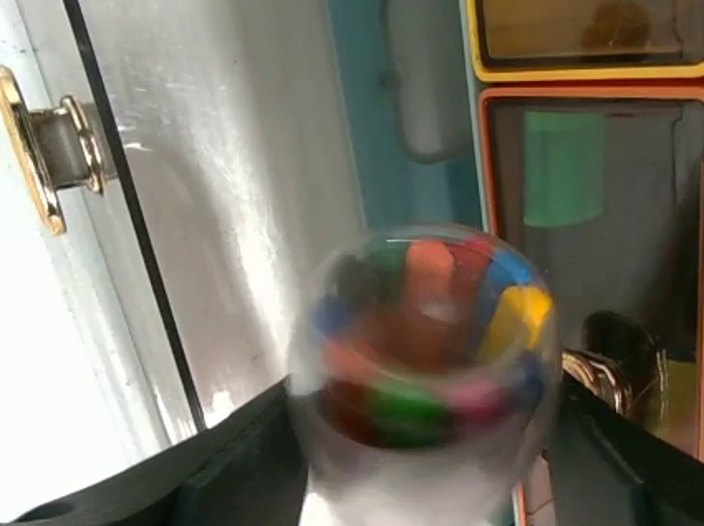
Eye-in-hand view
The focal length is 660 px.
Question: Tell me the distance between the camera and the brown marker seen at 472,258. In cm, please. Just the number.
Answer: 14

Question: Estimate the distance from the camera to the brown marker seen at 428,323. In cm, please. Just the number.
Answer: 13

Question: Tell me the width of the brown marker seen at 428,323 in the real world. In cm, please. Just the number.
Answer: 1

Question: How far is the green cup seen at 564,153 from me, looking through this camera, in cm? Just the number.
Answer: 16

